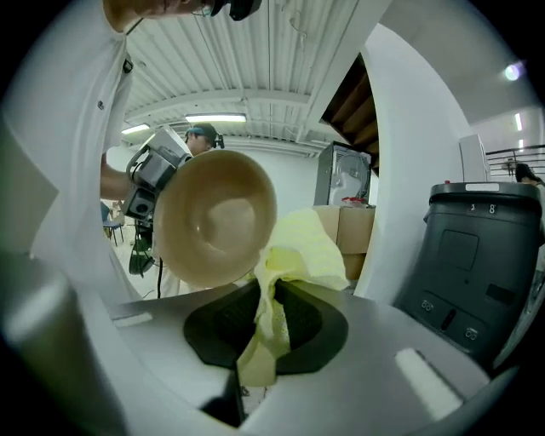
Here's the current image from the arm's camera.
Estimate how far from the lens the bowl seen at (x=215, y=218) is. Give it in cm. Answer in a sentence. Measured from the camera, the bowl seen at (x=215, y=218) is 12.0 centimeters away.
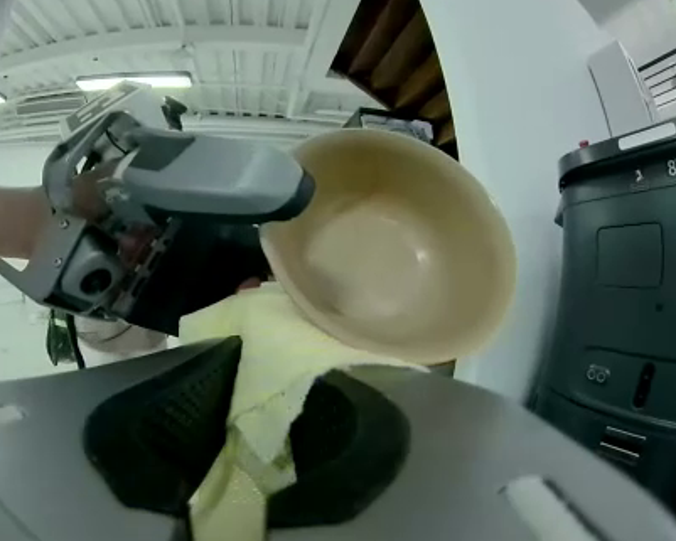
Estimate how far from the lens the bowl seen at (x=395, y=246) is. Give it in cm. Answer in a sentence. Measured from the camera, the bowl seen at (x=395, y=246) is 15.0 centimeters away.
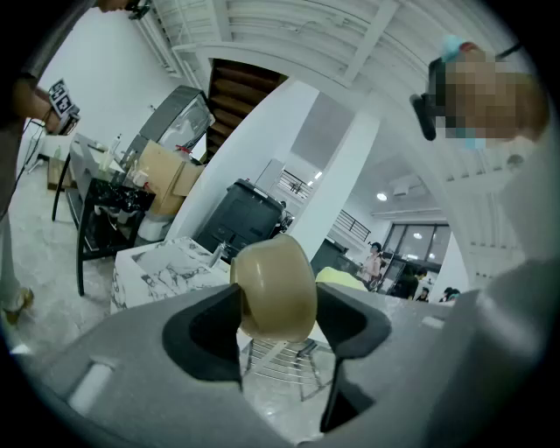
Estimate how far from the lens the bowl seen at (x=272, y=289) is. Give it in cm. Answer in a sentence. Measured from the camera, the bowl seen at (x=272, y=289) is 9.6 centimeters away.
